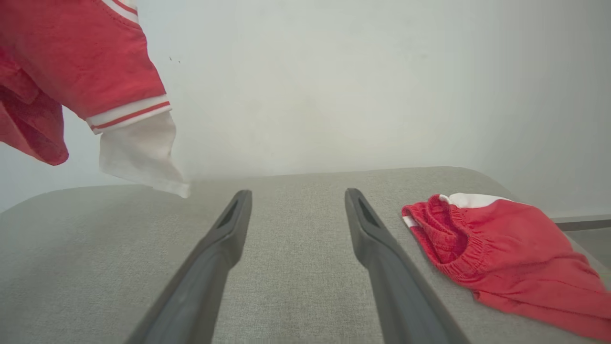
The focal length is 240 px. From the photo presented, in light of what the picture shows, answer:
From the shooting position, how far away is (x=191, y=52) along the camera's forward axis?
52.3cm

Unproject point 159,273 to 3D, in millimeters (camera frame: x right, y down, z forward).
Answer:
(-179, 103, 277)

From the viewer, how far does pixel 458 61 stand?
0.509 metres

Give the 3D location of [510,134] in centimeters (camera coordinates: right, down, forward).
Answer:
(52.2, -13.7, 57.5)

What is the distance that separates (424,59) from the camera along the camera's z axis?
1.677ft

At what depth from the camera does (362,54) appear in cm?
51.2

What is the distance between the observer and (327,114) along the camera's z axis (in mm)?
578

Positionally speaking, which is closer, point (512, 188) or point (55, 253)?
point (55, 253)

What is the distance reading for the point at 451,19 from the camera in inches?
18.57

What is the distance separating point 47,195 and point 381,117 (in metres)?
0.808

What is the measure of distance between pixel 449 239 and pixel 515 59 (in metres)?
0.531

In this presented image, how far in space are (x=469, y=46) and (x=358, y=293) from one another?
0.575 metres

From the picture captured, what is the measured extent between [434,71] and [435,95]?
53 millimetres

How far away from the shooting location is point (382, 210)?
0.349 m

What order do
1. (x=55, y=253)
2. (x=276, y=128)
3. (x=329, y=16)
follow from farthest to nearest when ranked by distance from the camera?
1. (x=276, y=128)
2. (x=329, y=16)
3. (x=55, y=253)

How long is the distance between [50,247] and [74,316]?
0.173 meters

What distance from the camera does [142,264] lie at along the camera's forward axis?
0.289 metres

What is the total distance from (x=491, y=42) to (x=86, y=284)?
0.827 metres

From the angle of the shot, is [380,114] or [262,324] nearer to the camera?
[262,324]

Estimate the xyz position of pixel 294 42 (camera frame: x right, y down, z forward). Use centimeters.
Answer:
(-2.6, -31.9, 50.6)

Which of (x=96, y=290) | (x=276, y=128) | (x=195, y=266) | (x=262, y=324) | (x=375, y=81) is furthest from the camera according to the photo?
(x=276, y=128)

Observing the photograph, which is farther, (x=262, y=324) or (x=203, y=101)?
(x=203, y=101)

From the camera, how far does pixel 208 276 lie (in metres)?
0.068
